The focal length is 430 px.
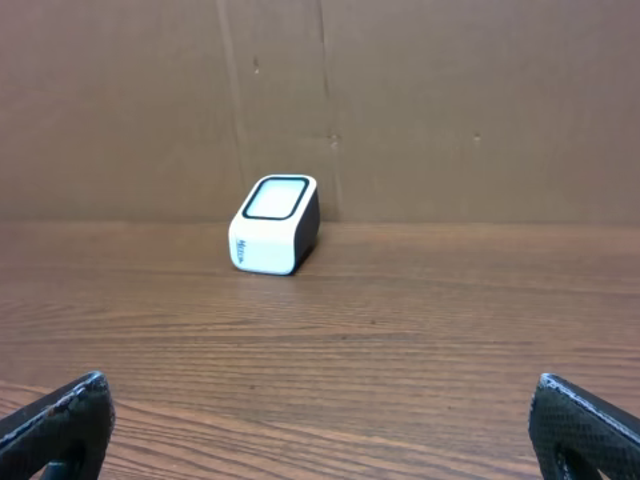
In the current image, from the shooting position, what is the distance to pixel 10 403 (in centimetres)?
37.4

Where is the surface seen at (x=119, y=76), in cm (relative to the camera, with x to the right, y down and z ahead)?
(-31.3, -25.5, 67.0)

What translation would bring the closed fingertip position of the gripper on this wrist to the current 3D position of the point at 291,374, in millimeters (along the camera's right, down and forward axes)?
(-24, 81, 279)

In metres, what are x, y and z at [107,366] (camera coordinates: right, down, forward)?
(-0.201, 0.119, 0.407)

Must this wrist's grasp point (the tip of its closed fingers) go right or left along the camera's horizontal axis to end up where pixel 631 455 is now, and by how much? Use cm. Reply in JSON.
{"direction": "right", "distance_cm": 4.7}

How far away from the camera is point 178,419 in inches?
13.39

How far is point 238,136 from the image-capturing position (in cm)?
65.6

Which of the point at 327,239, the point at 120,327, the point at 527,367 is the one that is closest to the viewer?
the point at 527,367

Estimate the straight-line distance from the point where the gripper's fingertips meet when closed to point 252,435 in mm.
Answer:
253

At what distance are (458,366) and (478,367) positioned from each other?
0.016 m

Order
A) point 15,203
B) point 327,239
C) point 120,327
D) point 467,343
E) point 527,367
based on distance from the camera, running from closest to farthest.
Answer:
1. point 527,367
2. point 467,343
3. point 120,327
4. point 327,239
5. point 15,203

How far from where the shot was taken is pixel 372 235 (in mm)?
606

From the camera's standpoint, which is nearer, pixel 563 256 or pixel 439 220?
pixel 563 256

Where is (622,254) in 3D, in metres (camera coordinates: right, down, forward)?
(0.346, 0.016, 0.492)

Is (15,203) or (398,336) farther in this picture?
(15,203)

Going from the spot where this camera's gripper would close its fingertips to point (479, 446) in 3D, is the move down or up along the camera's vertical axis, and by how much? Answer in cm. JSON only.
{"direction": "down", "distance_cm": 10.5}

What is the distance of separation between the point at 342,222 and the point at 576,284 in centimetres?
32.6

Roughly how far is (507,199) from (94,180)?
2.253ft

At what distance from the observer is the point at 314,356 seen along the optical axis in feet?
1.281

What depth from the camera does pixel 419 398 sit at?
0.334m

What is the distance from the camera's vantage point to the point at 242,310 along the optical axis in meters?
0.471

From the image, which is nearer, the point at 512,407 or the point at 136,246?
the point at 512,407

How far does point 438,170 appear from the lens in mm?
593

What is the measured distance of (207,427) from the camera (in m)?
0.330

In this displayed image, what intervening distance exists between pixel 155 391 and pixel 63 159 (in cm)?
58.3

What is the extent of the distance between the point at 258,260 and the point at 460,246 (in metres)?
0.256

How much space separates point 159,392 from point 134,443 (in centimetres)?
5.1
